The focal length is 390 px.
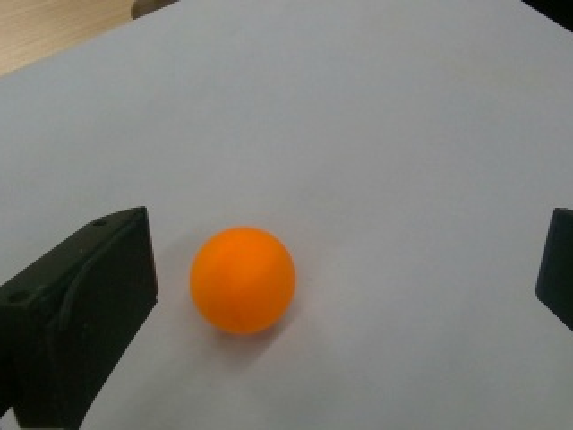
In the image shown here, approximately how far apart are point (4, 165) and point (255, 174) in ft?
0.375

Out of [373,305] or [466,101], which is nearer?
[373,305]

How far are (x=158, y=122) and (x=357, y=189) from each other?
4.37 inches

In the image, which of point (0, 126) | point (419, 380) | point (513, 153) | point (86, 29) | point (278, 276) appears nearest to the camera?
point (278, 276)

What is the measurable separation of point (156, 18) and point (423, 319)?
0.234m

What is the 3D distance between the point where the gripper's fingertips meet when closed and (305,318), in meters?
0.073

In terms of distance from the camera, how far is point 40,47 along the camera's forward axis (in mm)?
247

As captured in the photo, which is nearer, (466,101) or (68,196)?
(68,196)

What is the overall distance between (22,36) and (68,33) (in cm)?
2.6

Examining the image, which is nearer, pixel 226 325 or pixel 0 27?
pixel 226 325

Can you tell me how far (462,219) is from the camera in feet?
0.686

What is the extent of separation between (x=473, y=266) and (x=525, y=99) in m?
0.149

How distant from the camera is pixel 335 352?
0.540 feet

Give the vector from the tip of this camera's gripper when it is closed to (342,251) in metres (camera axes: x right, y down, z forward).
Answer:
(0.012, 0.016, 0.077)

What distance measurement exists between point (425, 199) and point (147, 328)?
153mm

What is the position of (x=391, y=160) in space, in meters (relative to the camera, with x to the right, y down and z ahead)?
(0.060, -0.031, 0.221)

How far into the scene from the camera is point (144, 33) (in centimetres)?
23.8

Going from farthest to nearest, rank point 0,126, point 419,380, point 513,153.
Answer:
point 513,153
point 0,126
point 419,380

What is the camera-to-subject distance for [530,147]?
0.804 feet

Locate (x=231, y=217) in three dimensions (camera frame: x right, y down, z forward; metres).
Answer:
(-0.026, 0.001, 0.188)

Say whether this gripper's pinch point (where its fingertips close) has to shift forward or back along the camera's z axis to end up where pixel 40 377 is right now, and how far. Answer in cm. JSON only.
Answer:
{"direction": "back", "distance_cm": 5.1}

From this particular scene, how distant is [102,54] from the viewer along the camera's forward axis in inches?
8.82

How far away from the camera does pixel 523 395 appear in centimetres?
16.8

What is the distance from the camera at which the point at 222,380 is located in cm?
15.3

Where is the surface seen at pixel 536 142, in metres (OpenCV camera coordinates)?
(0.165, -0.048, 0.248)

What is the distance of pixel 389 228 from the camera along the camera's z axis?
19.9 centimetres

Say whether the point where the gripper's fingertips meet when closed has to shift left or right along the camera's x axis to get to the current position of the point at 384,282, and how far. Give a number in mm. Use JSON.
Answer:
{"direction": "right", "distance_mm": 32}
